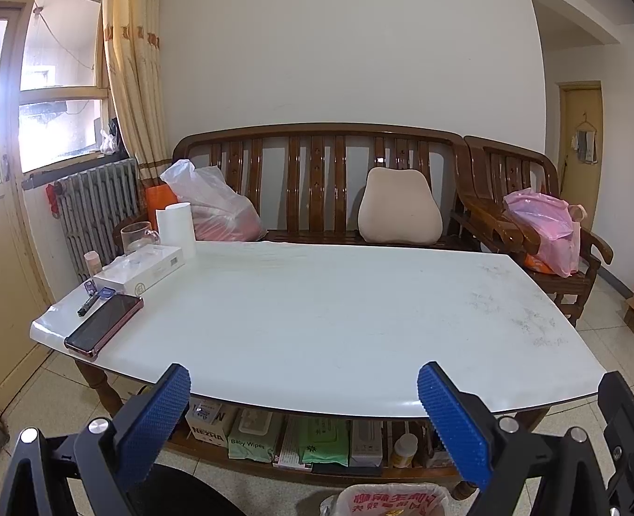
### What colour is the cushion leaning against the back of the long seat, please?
Light beige

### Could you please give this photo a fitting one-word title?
Lounge

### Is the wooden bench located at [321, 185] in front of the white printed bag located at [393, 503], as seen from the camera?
no

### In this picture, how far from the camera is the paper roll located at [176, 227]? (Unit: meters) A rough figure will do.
0.60

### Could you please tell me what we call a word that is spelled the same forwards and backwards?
A palindrome

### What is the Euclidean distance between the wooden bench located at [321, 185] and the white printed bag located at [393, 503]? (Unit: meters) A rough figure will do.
1.38

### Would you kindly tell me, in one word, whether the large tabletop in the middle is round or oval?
Rectangular

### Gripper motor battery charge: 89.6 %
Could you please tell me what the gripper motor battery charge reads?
The gripper motor battery charge reads 89.6 %.

